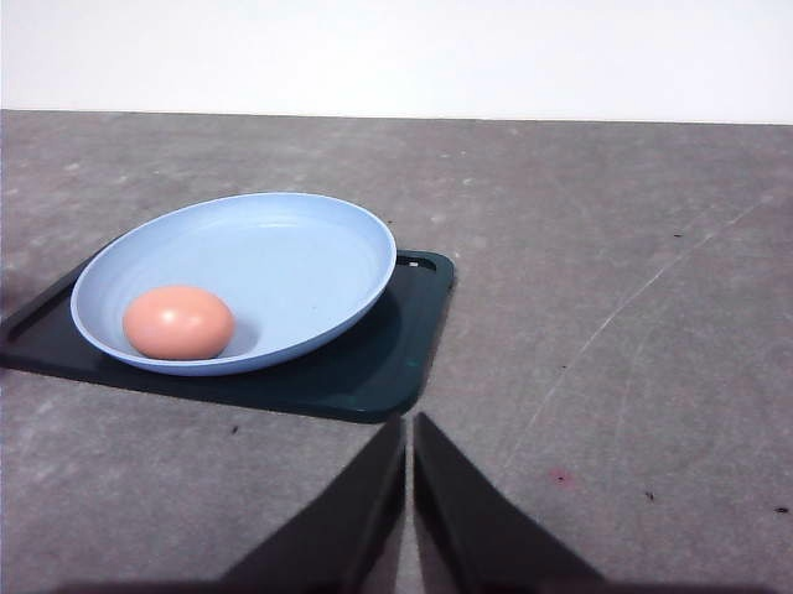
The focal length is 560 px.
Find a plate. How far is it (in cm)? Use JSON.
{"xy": [299, 265], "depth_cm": 39.7}
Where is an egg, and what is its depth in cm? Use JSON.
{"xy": [180, 322], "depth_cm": 29.5}
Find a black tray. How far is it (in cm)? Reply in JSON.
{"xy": [364, 376], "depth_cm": 30.5}
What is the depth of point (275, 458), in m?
0.267
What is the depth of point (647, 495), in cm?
24.5
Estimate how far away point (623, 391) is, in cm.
29.7
